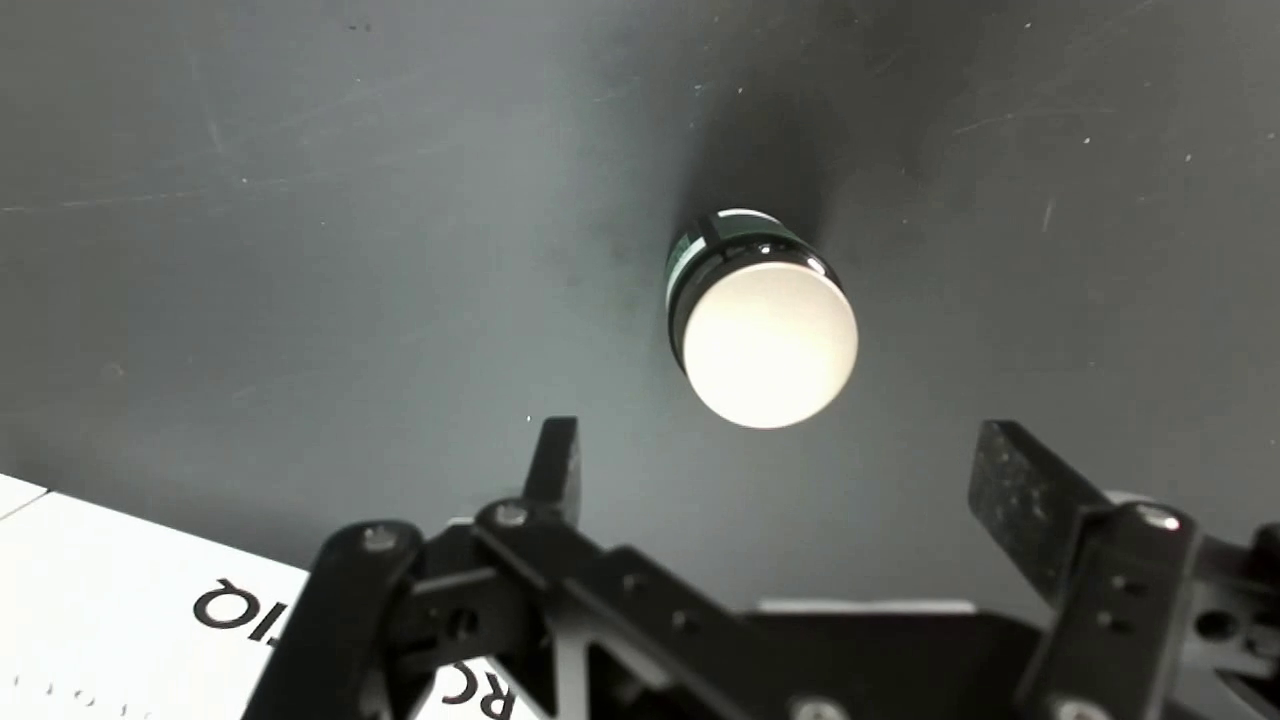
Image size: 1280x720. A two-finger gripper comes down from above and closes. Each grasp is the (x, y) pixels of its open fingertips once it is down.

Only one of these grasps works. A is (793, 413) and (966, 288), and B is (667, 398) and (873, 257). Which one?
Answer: B

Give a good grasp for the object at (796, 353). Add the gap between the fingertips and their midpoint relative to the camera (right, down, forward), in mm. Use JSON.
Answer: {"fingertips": [[657, 364], [861, 266]], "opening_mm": 76, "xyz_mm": [39, -16, 252]}

